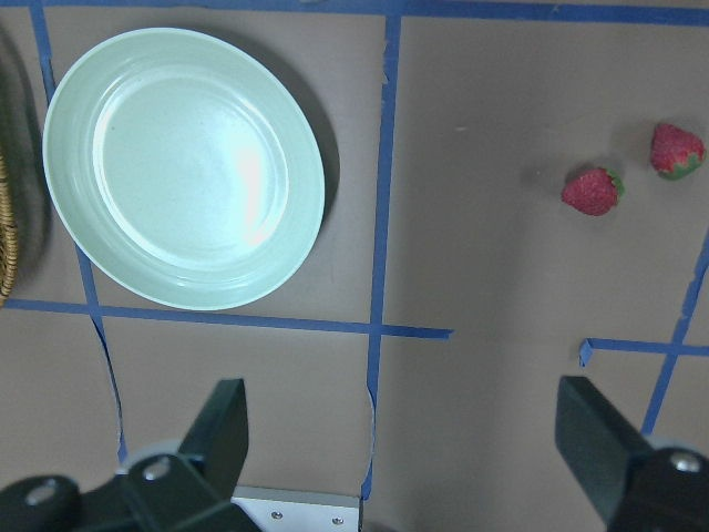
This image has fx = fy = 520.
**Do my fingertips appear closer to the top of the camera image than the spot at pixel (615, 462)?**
Yes.

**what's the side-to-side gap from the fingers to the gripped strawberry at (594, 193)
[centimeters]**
Approximately 13.4 centimeters right.

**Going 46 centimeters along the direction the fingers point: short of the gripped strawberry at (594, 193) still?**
No.

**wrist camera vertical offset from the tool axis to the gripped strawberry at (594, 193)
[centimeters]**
Looks like 4.7 centimeters up.

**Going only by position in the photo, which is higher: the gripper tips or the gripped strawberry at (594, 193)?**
In the photo, the gripped strawberry at (594, 193) appears higher than the gripper tips.

